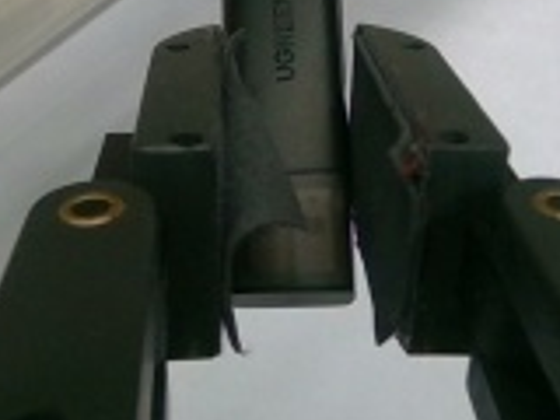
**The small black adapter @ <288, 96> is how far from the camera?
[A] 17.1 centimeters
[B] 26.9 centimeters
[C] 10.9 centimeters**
C

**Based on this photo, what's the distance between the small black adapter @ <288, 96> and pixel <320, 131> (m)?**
0.007 meters

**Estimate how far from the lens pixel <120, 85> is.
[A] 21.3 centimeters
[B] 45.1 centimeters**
A

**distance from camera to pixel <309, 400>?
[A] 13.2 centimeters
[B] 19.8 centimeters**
B

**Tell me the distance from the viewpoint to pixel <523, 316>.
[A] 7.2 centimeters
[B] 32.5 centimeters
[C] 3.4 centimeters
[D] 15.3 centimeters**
A

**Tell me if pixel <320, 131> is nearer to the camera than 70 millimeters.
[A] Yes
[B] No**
B

